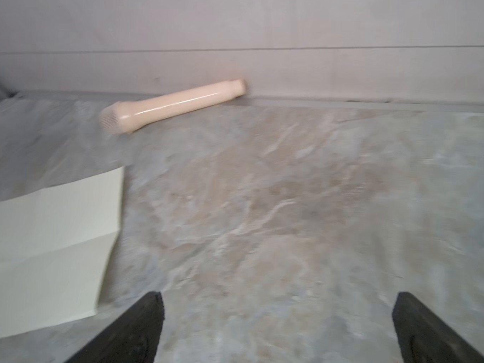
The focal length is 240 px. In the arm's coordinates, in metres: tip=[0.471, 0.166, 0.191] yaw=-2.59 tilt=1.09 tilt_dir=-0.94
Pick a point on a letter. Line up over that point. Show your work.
Letter: pixel (29, 247)
Spot straight below the gripper: (297, 333)
Offset right in the picture ≈ -0.360 m
Offset up in the picture ≈ 0.098 m
Picture right, in the arm's axes = (cos(yaw), sin(yaw)) = (cos(-2.59), sin(-2.59)) = (-0.852, -0.524)
Picture up, in the arm's axes = (-sin(yaw), cos(yaw)) = (0.524, -0.852)
Move = offset right × picture right + offset up × picture up = -0.360 × (-0.852, -0.524) + 0.098 × (0.524, -0.852) = (0.358, 0.105) m
New position = tip + move = (0.471, 0.166) + (0.358, 0.105) = (0.829, 0.271) m
Length of the move = √(0.358² + 0.105²) = 0.373 m
Already lined up (within 0.02 m)? 0.373 ≥ 0.02, so no
